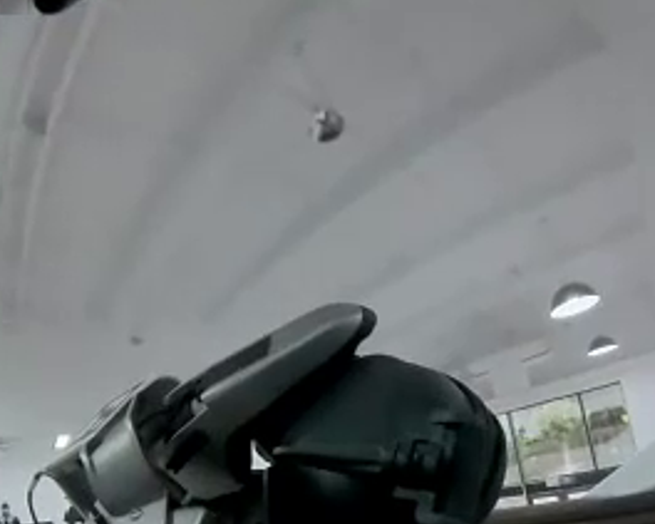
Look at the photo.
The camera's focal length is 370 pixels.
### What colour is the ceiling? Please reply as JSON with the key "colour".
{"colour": "grey"}

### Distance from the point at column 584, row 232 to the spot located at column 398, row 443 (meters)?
The distance separating the spot located at column 398, row 443 and the point at column 584, row 232 is roughly 5.28m.

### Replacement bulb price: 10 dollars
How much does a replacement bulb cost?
A replacement bulb costs 10 dollars.

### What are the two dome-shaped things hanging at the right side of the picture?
Ceiling lamps

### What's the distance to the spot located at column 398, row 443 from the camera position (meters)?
In camera coordinates, the spot located at column 398, row 443 has a depth of 0.12m.

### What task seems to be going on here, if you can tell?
No clear task visible

